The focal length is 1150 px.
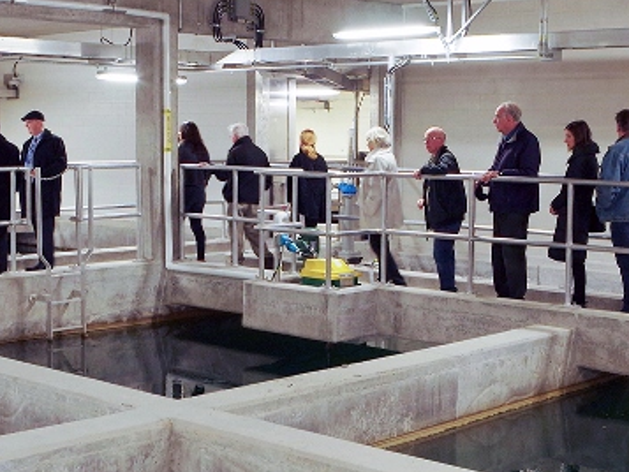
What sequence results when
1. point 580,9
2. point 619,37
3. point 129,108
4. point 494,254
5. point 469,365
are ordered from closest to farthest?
point 469,365, point 494,254, point 619,37, point 580,9, point 129,108

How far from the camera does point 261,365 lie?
32.9 ft

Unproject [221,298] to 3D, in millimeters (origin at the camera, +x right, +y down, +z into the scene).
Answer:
(-967, 647, 11860)

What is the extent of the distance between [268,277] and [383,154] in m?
1.93

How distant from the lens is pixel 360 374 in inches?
282

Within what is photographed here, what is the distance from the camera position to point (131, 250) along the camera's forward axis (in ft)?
47.7

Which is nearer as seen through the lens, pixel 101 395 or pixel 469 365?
pixel 101 395

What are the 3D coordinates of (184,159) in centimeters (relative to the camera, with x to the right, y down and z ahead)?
(-143, -84, 1258)

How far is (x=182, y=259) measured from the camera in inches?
502

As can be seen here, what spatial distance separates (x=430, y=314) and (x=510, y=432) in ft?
6.79

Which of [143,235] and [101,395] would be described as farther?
[143,235]

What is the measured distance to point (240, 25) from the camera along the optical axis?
45.0 feet

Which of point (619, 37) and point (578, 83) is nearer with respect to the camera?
point (619, 37)

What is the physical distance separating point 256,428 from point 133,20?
7.32 m

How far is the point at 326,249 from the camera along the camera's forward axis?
31.9ft

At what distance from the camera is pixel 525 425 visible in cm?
804

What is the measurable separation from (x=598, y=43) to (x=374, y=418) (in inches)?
248

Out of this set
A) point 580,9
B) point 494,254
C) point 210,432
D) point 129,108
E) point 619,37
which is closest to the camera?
point 210,432

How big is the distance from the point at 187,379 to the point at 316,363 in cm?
128

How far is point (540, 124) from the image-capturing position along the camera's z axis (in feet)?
52.9

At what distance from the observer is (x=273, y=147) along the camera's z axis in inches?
699

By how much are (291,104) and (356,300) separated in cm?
791

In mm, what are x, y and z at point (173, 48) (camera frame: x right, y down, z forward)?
(-1548, -2060, 12580)
